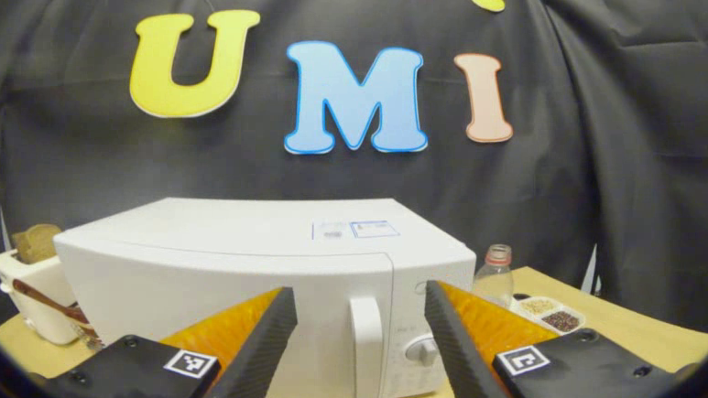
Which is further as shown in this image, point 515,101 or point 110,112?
point 515,101

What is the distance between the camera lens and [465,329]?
10.3 centimetres

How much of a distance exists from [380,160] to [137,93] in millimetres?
671

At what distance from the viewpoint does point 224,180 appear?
2.167 ft

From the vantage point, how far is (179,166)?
2.027 feet

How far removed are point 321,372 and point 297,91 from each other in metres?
0.655

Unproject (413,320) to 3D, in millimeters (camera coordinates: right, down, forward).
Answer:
(53, 129, 245)

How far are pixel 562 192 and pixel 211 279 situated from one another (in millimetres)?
972

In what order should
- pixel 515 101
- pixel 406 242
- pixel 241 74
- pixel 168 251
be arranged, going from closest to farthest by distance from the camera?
pixel 168 251
pixel 406 242
pixel 241 74
pixel 515 101

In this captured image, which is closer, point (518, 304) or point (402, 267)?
point (402, 267)

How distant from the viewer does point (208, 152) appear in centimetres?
63.6

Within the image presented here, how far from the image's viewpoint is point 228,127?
639 millimetres

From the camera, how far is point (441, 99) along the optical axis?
731 mm

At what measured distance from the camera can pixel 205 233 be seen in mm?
295

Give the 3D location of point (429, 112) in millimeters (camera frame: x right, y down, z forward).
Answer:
(202, -257, 730)

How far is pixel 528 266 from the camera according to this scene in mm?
788

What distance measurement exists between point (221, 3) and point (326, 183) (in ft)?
2.125
